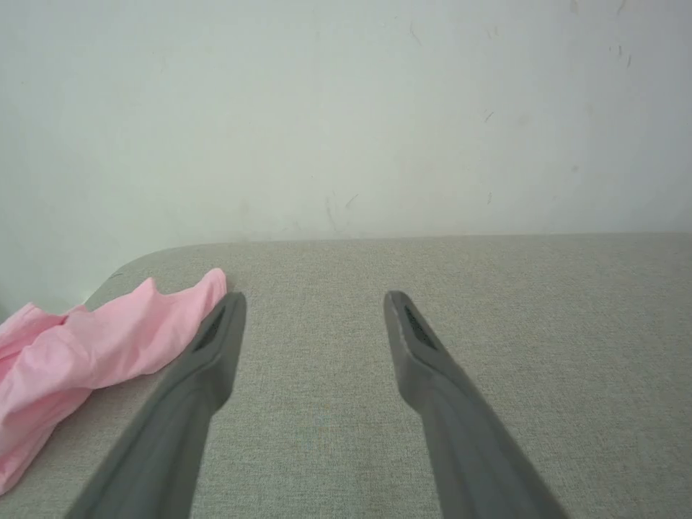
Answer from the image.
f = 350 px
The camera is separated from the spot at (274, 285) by 38.0 centimeters.
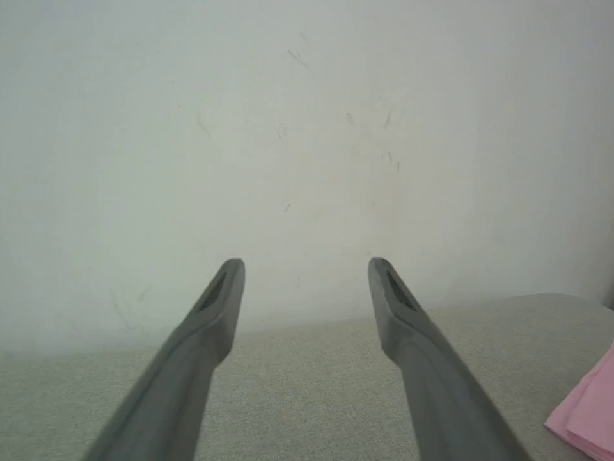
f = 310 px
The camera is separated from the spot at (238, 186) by 43.9 centimeters.
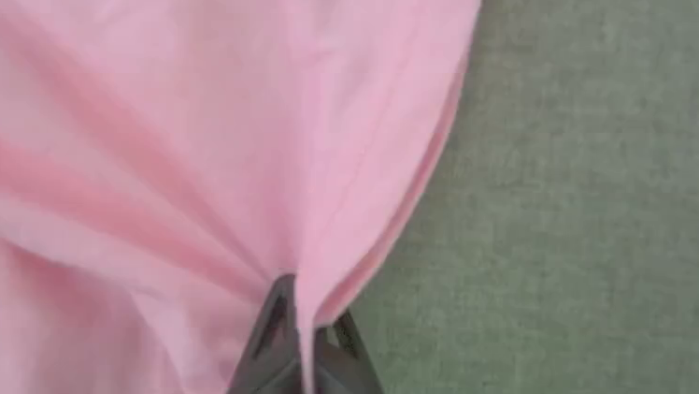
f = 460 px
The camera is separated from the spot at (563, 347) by 11.0 centimeters.
